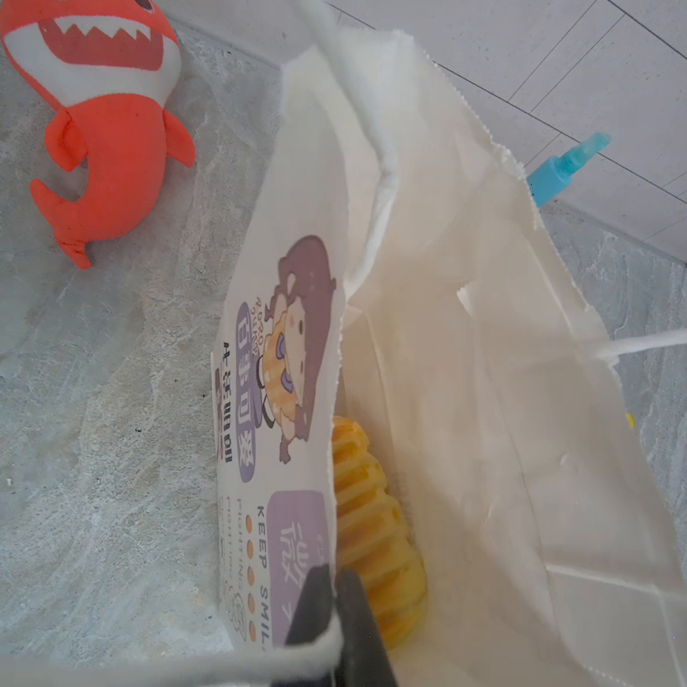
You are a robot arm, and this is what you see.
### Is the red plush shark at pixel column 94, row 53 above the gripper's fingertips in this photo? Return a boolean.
True.

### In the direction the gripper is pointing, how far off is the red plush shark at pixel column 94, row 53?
About 292 mm.

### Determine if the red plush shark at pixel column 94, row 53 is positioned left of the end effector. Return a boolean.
true

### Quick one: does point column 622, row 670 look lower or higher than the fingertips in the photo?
Lower.

